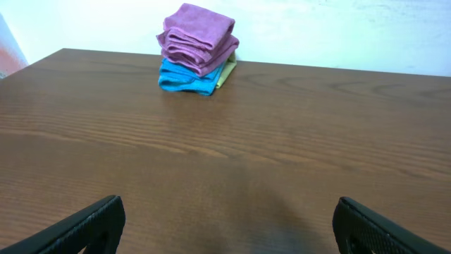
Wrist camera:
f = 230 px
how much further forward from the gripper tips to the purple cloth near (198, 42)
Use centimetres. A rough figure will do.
~36 centimetres.
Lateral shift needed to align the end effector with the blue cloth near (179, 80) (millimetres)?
Left: 95 millimetres.
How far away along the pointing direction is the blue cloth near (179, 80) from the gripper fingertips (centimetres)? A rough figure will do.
~38 centimetres.
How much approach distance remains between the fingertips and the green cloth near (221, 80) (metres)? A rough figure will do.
~0.42 metres.
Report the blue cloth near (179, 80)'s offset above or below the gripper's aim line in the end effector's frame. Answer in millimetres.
It's 43 millimetres down in the gripper's frame.
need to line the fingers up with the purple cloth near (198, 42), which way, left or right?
Left.
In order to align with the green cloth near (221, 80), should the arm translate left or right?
Left.
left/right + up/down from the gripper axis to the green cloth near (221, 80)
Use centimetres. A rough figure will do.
Left: 1 centimetre, then down: 6 centimetres.
